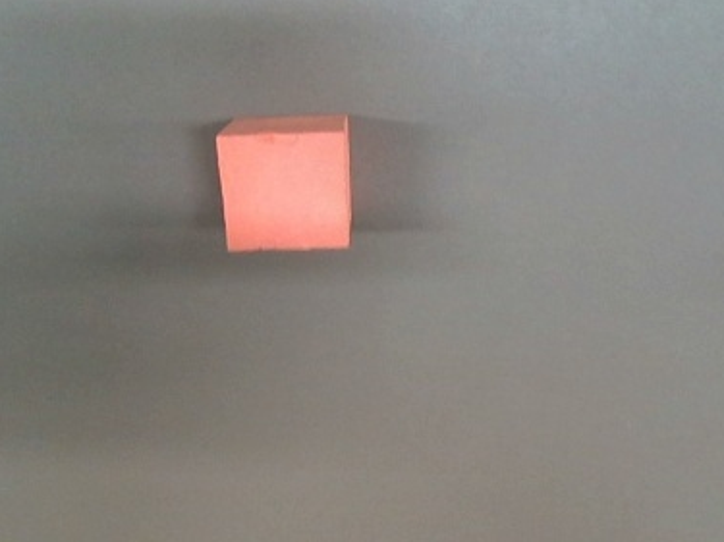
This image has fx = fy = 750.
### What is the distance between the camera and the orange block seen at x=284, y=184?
around 37.4 centimetres

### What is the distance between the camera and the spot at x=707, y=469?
around 49.6 centimetres

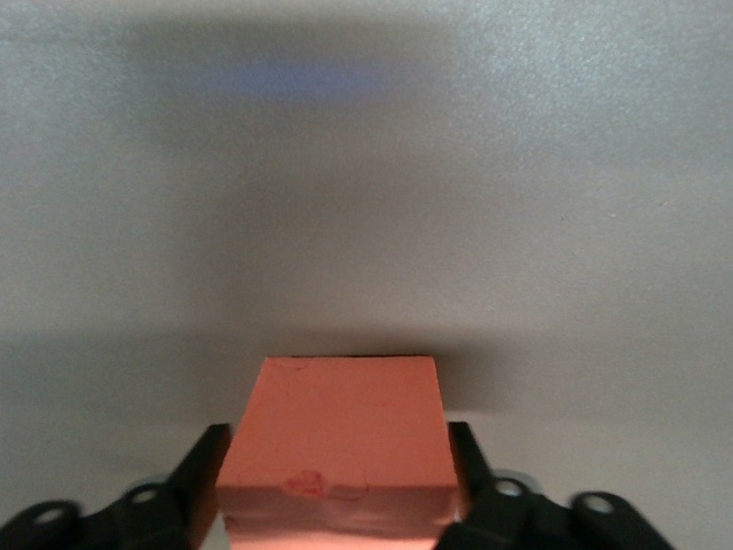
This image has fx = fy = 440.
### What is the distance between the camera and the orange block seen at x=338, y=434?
around 13.2 centimetres

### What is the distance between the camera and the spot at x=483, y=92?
around 12.7 centimetres

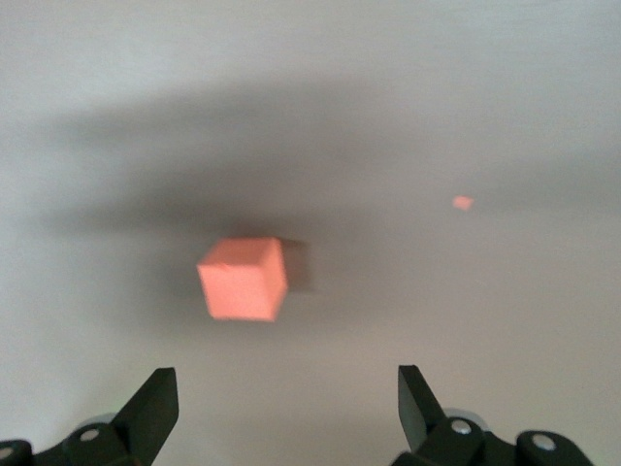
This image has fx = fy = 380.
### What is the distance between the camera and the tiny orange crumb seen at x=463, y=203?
around 33.5 centimetres

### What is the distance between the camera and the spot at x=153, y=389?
around 12.8 centimetres

